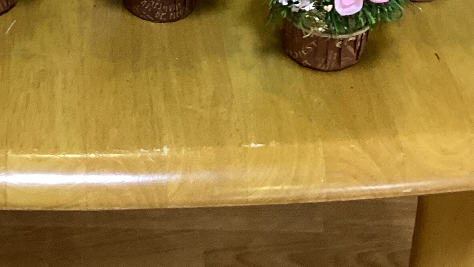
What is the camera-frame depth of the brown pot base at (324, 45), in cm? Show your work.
Edge pixels: (281, 42), (363, 51)
Real size across the view ≈ 5.3 cm
Size in pixels = √((363 - 281)² + (51 - 42)²) = 82 px
Focal length ≈ 1170 px
Depth = focal length · real size / size in pixels = 1170 · 5.3 / 82 = 75.6 cm
